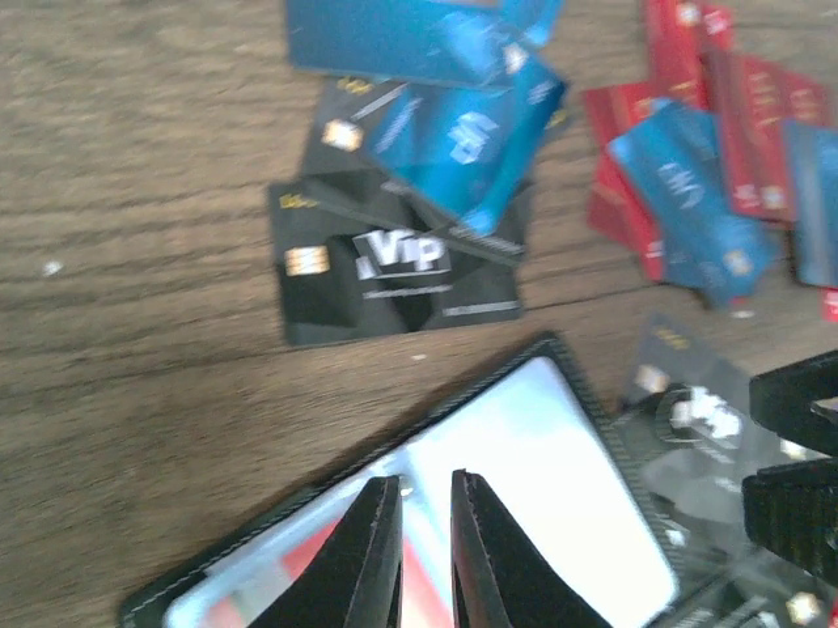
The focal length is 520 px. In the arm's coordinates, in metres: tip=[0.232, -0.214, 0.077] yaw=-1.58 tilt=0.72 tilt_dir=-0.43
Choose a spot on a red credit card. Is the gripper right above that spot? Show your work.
Red credit card: at (678, 26)
Spot straight below the gripper: (354, 476)
Gap right in the picture ≈ 0.151 m
Gap up in the picture ≈ 0.201 m
Picture right, in the arm's axes = (cos(yaw), sin(yaw)) = (cos(-1.58), sin(-1.58)) = (-0.009, -1.000)
Picture up, in the arm's axes = (-sin(yaw), cos(yaw)) = (1.000, -0.009)
Move = gap right · picture right + gap up · picture up = 0.151 · (-0.009, -1.000) + 0.201 · (1.000, -0.009) = (0.200, -0.153) m
Target = tip + move = (0.232, -0.214) + (0.200, -0.153) = (0.432, -0.367) m
Distance to move = √(0.200² + (-0.153)²) = 0.252 m
Lined up (within 0.02 m)? 0.252 ≥ 0.02, so no
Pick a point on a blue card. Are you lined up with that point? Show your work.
Blue card: at (461, 144)
Spot straight below the gripper: (354, 476)
Gap right in the picture ≈ 0.036 m
Gap up in the picture ≈ 0.116 m
Picture right, in the arm's axes = (cos(yaw), sin(yaw)) = (cos(-1.58), sin(-1.58)) = (-0.009, -1.000)
Picture up, in the arm's axes = (-sin(yaw), cos(yaw)) = (1.000, -0.009)
Move = gap right · picture right + gap up · picture up = 0.036 · (-0.009, -1.000) + 0.116 · (1.000, -0.009) = (0.116, -0.037) m
Target = tip + move = (0.232, -0.214) + (0.116, -0.037) = (0.348, -0.251) m
Distance to move = √(0.116² + (-0.037)²) = 0.122 m
Lined up (within 0.02 m)? 0.122 ≥ 0.02, so no
